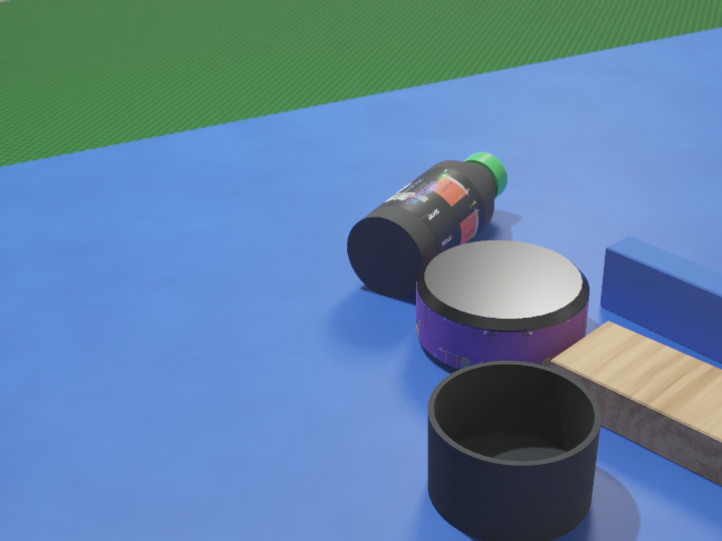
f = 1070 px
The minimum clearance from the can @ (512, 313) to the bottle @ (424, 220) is 0.4 centimetres.
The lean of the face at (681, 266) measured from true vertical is 90 degrees.
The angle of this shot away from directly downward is 60 degrees.
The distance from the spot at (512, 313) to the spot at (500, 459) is 7.5 centimetres.
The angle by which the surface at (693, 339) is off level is 90 degrees.
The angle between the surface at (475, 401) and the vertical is 0 degrees.
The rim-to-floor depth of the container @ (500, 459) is 3.6 centimetres.
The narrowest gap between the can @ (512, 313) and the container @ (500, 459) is 3.8 centimetres.
